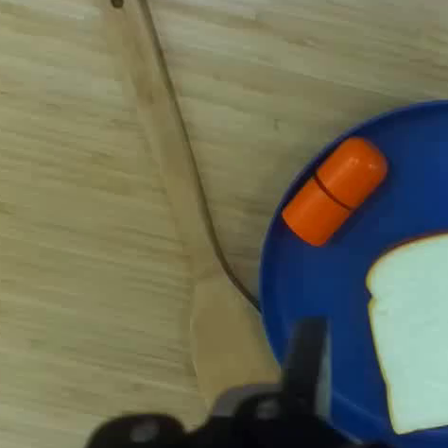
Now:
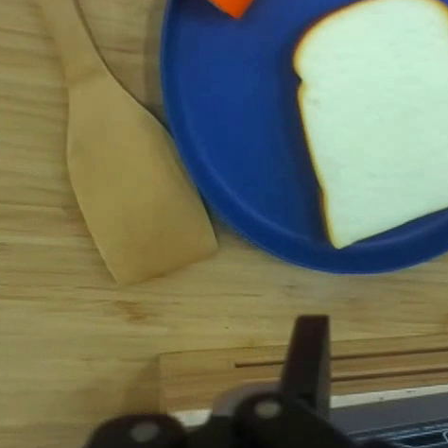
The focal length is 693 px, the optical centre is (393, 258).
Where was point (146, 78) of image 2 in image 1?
[254, 277]
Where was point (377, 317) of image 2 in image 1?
out of view
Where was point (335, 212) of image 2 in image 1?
[397, 403]
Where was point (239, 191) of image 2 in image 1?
hidden
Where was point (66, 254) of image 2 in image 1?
[183, 399]
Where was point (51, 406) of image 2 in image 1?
out of view
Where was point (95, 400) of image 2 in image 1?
out of view
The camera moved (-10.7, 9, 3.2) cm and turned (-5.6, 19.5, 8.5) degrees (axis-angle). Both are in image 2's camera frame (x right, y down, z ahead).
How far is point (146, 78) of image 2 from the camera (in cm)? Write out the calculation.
In image 1: (254, 277)
Lens distortion: small
Corrected for the turn = (254, 277) rotated by (5.6, -19.5, -8.5) degrees = (-20, 249)
Disparity in y = 249 - 78 = 171 px
Pixels from centre = 249 - 258 = -9 px
Depth = (focal length · move down - pixels from centre · move ahead) / disparity = (693 · 9 - (-9) · 3.2) / 171 = (6237 - (-28.8)) / 171 = 6265.8 / 171 = 36.6 cm
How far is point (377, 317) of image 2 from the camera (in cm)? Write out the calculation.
In image 1: out of view, so can't triangulate
Depth by eye ≈ 48.1 cm
